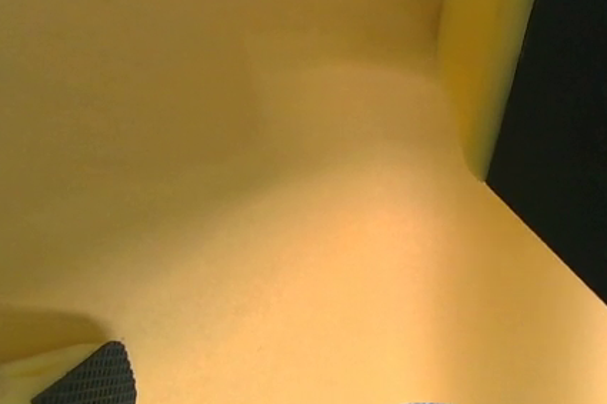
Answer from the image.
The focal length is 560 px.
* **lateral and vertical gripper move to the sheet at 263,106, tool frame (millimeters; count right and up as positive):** (-22, 36)
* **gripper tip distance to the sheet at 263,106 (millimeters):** 52
